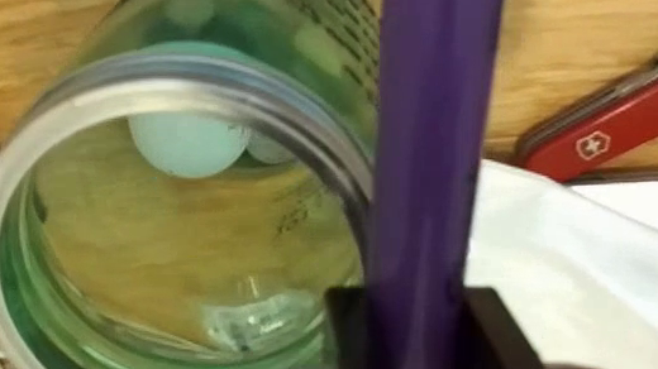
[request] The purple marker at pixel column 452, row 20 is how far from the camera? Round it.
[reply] Around 13cm.
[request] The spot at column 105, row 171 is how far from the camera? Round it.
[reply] Around 32cm.
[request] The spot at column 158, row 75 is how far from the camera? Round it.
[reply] Around 17cm.
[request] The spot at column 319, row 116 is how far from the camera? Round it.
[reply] Around 18cm.
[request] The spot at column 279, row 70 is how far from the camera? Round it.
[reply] Around 18cm.
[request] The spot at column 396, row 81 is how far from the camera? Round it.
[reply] Around 14cm.
